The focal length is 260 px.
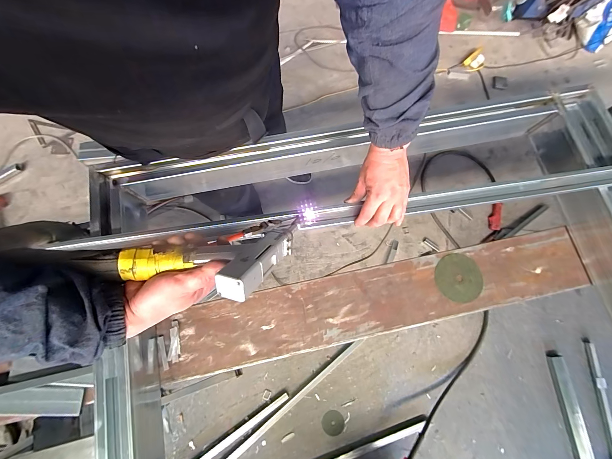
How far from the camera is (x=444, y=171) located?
1.373m

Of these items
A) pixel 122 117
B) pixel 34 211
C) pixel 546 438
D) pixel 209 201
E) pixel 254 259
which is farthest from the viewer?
pixel 34 211

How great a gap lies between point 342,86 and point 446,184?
2.513 feet

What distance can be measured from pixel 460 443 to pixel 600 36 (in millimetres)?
2239

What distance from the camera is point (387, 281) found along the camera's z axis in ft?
1.972

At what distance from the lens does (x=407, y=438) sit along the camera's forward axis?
107.4cm

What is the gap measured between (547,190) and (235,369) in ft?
2.444

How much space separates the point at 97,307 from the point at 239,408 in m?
1.065

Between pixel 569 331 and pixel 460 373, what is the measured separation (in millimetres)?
551

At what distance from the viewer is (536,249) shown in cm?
62.6

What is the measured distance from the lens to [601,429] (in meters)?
1.106

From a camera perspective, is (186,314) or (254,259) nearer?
(254,259)

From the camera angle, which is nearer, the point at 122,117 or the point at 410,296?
the point at 122,117

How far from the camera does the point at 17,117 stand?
1.355 metres

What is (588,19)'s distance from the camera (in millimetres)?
1477

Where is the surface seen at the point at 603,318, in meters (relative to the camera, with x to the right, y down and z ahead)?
(1.341, 0.403, 1.188)

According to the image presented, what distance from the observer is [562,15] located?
1.435m

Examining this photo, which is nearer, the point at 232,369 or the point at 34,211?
the point at 232,369

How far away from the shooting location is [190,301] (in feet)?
1.125

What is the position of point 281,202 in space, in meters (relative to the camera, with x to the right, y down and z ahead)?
(-0.124, -0.137, 1.320)

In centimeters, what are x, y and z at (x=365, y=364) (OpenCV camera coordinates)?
(26.3, 60.0, 117.5)

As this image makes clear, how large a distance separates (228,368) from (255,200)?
0.715 metres

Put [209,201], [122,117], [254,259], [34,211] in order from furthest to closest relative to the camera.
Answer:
[34,211] > [209,201] > [254,259] > [122,117]
